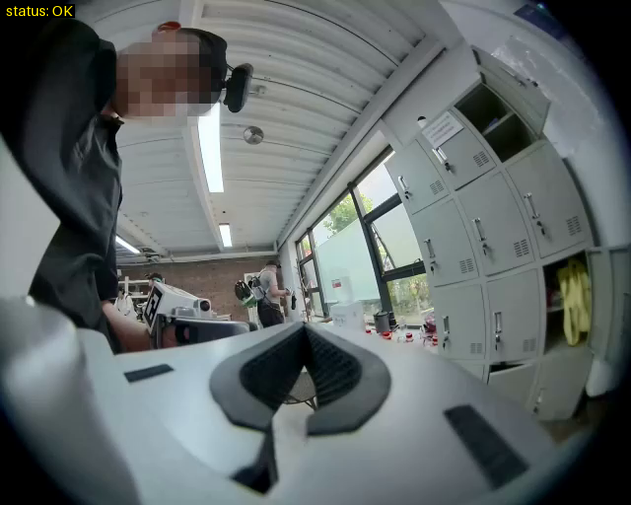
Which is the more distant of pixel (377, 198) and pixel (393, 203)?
pixel (377, 198)

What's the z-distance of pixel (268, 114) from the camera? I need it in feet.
about 5.3 ft

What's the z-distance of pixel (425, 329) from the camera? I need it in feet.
about 4.1 ft

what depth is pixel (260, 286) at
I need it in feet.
about 9.9 ft

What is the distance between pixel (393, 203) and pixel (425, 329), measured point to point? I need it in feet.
about 5.2 ft

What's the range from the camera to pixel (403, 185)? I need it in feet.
about 3.0 ft

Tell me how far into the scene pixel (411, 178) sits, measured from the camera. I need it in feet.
about 2.8 ft

